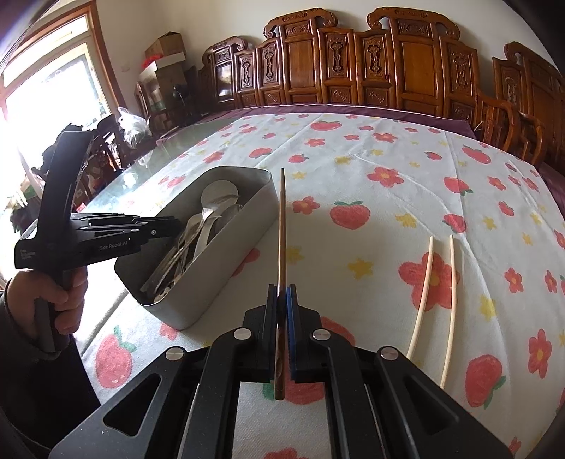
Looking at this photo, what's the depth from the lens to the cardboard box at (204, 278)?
19.0 centimeters.
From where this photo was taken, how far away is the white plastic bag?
140.4 centimeters.
